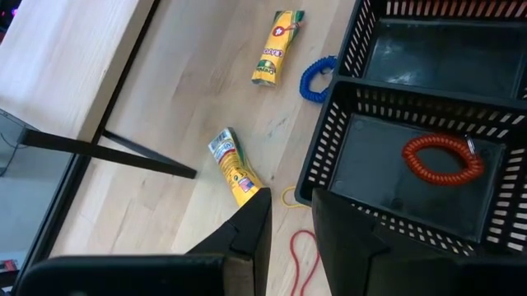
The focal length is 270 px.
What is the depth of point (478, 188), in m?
0.213
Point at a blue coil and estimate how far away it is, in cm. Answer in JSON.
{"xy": [313, 78], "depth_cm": 29.7}
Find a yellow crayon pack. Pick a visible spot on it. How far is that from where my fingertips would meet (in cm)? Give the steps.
Where the fingertips would meet: at (290, 197), depth ≈ 11.0 cm
Yellow crayon pack: at (237, 173), depth ≈ 27.4 cm
Ahead = object depth − fingertip depth = 27.4 − 11.0 = 16.4 cm
Right of the fingertips ≈ -3.9 cm
Down from the fingertips ≈ 0.5 cm
Straight-line distance = √(ahead² + right² + down²) = √(16.4² + (-3.9)² + 0.5²) = 16.9 cm
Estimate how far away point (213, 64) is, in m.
0.360
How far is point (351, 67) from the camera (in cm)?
24.8
